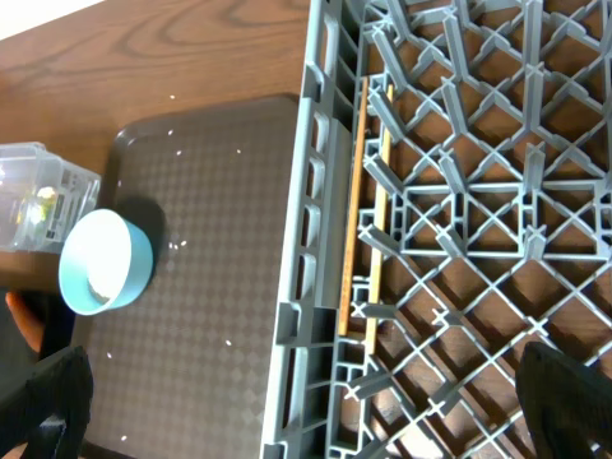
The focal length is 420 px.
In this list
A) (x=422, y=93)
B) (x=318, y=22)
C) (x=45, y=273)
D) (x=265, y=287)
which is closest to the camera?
(x=318, y=22)

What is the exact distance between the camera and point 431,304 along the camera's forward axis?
1.108 feet

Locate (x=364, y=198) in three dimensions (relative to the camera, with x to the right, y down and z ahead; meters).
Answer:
(0.053, -0.028, 0.377)

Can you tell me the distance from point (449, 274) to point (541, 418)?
0.847 ft

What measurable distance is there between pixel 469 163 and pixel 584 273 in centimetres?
11.8

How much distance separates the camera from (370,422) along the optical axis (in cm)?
34.2

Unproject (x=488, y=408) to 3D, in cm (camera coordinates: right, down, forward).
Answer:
(13.5, 13.2, 30.4)

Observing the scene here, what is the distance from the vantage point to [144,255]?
0.471 meters

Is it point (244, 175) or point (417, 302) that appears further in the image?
point (244, 175)

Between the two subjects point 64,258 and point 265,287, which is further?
point 64,258

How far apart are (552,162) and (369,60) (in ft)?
0.653

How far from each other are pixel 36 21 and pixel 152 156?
1.525 feet

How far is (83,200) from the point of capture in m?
0.536

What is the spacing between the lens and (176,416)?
0.430 meters

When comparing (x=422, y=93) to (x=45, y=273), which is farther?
(x=45, y=273)

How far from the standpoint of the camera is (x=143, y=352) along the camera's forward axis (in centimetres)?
46.9

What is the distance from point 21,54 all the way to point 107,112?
1.076 ft

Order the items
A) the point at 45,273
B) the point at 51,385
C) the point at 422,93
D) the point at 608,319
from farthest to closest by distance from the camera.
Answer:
the point at 45,273, the point at 422,93, the point at 608,319, the point at 51,385

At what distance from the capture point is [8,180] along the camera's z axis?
67.9cm

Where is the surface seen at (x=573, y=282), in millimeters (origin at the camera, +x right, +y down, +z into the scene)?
(192, 38, 295)

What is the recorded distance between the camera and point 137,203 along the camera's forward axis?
1.729ft

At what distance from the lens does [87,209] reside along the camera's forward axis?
1.773 ft

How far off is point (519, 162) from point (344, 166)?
0.472ft
